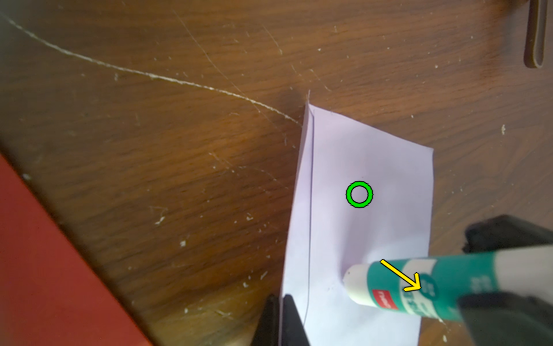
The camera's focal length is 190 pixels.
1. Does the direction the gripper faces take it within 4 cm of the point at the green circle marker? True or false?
false
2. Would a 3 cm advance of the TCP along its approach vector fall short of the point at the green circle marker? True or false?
true
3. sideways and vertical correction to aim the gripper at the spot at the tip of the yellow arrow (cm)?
5.8 cm right, 1.8 cm up
